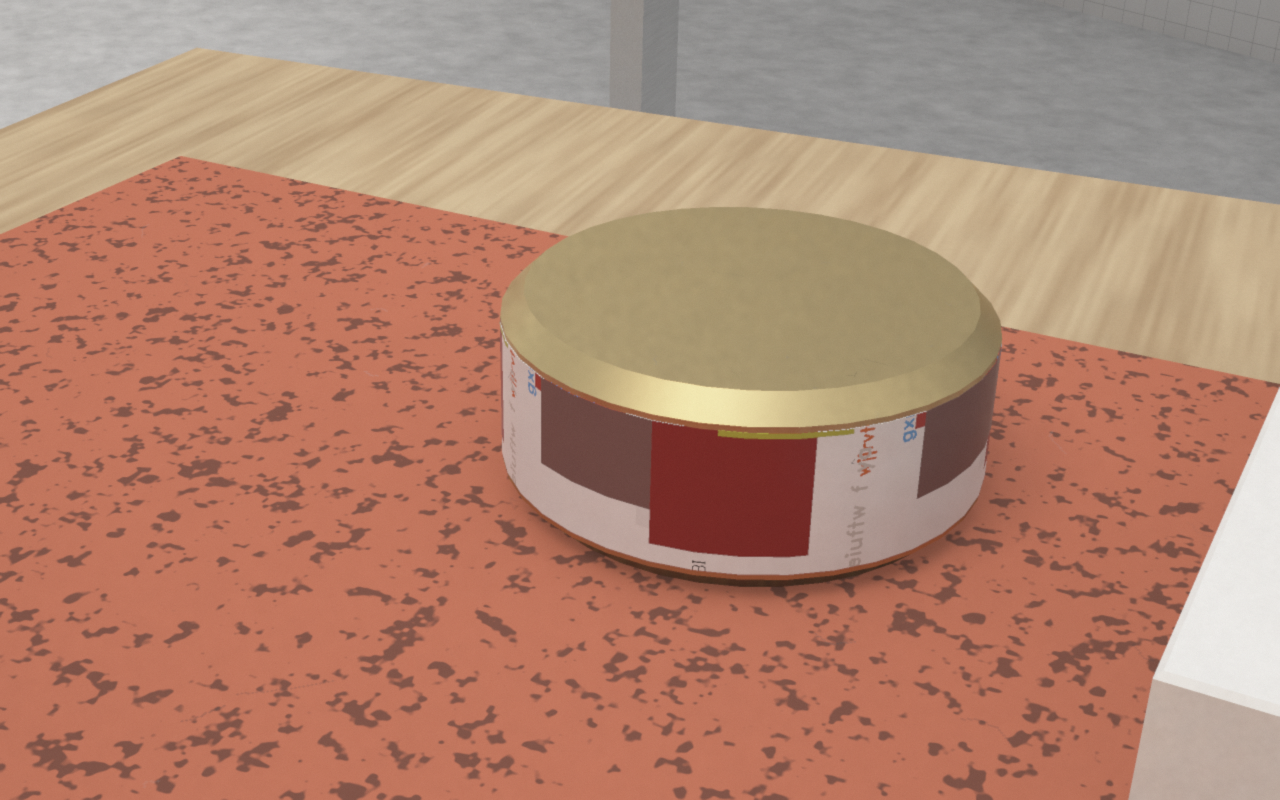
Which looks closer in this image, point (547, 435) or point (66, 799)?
point (66, 799)

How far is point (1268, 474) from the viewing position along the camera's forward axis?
20.7 cm

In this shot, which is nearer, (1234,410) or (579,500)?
(579,500)

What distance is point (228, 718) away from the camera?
235mm

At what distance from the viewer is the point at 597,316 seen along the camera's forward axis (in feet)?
0.897

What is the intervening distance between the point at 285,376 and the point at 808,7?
11.191 ft

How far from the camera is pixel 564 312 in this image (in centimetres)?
27.4

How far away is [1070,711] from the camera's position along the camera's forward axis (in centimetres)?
24.1

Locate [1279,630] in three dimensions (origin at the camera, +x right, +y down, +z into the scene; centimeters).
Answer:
(6.7, 2.4, 17.7)

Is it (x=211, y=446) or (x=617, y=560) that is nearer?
(x=617, y=560)

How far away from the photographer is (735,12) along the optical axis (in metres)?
3.556

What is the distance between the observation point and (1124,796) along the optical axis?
0.224 metres

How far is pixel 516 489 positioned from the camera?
0.284m

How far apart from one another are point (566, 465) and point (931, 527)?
0.060 meters

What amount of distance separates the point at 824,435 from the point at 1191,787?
9.0cm

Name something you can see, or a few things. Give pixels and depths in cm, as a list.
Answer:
- can [747,394]: 25.1 cm

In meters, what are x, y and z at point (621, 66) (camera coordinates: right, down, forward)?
(-0.024, -0.434, 2.186)
